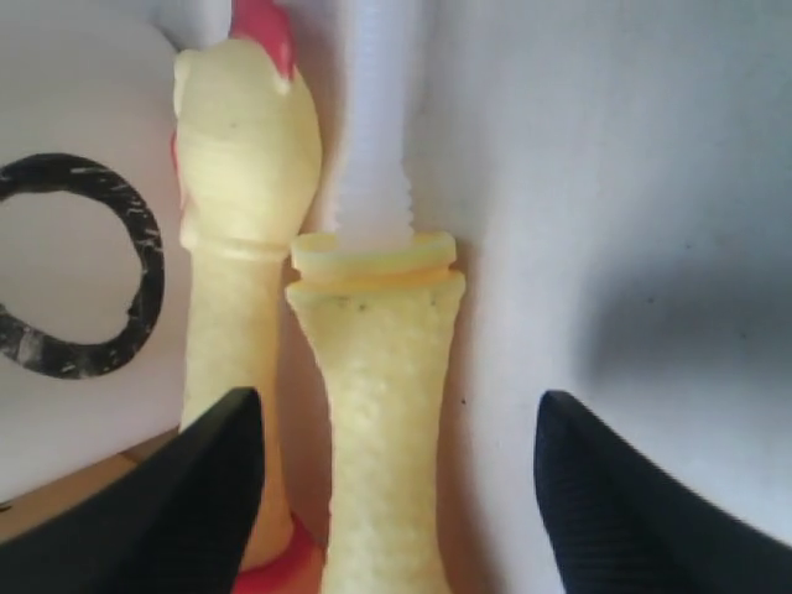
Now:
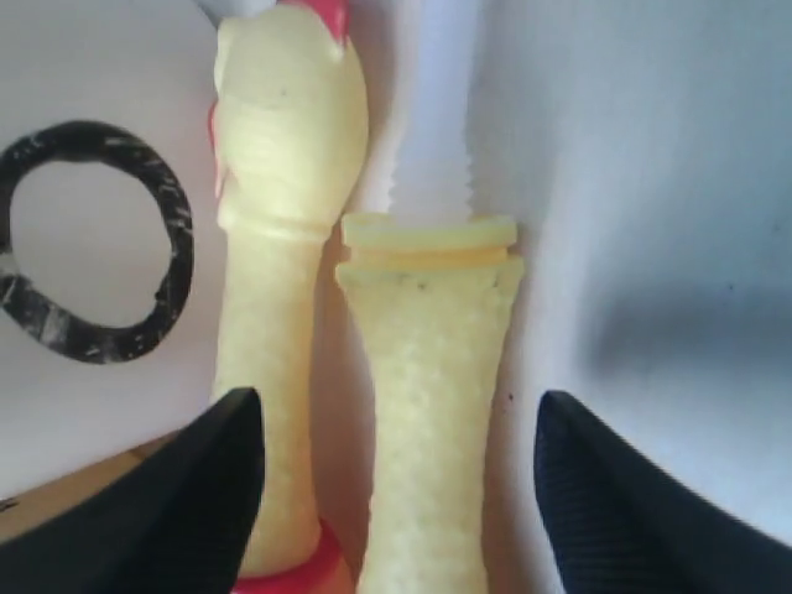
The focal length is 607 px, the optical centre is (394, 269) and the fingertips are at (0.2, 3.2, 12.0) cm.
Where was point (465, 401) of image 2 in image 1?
[412, 410]
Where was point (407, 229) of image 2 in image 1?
[348, 254]
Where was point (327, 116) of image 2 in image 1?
[277, 145]
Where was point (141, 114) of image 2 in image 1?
[105, 143]
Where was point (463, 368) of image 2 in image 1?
[407, 380]
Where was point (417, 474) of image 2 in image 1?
[369, 478]
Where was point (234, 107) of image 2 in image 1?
[191, 137]
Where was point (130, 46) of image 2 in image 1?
[91, 78]
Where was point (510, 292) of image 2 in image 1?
[449, 309]
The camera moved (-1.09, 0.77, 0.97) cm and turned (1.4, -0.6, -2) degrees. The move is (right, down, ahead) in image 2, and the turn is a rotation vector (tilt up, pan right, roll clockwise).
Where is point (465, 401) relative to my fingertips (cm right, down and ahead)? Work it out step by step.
In image 1: (412, 410)
Lens distortion: small
Without the rotation = (412, 410) rotated by (-1.4, 0.6, 2) degrees = (413, 426)
Parallax in x = 413 − 465 = -52 px
Pixels from centre = 413 − 394 = 19 px
Depth = (focal length × move right − pixels from centre × move ahead) ÷ parallax = (607 × (-1.09) − 19 × 0.97) ÷ (-52) = (-661.63 − 18.43) ÷ (-52) = -680.06 ÷ (-52) = 13.1 cm
Right of the camera = (x − centre x) × depth ÷ focal length = (465 − 394) × 13.1 ÷ 607 = 1.5 cm
Down from the camera = (y − centre y) × depth ÷ focal length = (401 − 269) × 13.1 ÷ 607 = 2.8 cm
From the fingertips = (right, down, depth) − fingertips = (1.5, 2.8, 13.1) − (0.2, 3.2, 12.0) = (1.3, -0.4, 1.1) cm
Would closing now pinch that exact spot? maybe
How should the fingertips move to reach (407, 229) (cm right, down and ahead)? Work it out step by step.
In image 1: (348, 254)
Lens distortion: small
Without the rotation = (348, 254) rotated by (-1.4, 0.6, 2) degrees = (355, 267)
Parallax in x = 355 − 407 = -52 px
Pixels from centre = 355 − 394 = -39 px
Depth = (focal length × move right − pixels from centre × move ahead) ÷ parallax = (607 × (-1.09) − (-39) × 0.97) ÷ (-52) = (-661.63 − (-37.83)) ÷ (-52) = -623.8 ÷ (-52) = 12.0 cm
Right of the camera = (x − centre x) × depth ÷ focal length = (407 − 394) × 12.0 ÷ 607 = 0.3 cm
Down from the camera = (y − centre y) × depth ÷ focal length = (229 − 269) × 12.0 ÷ 607 = -0.8 cm
From the fingertips = (right, down, depth) − fingertips = (0.3, -0.8, 12.0) − (0.2, 3.2, 12.0) = (0.1, -4.0, 0.0) cm
Would closing now pinch that exact spot? no
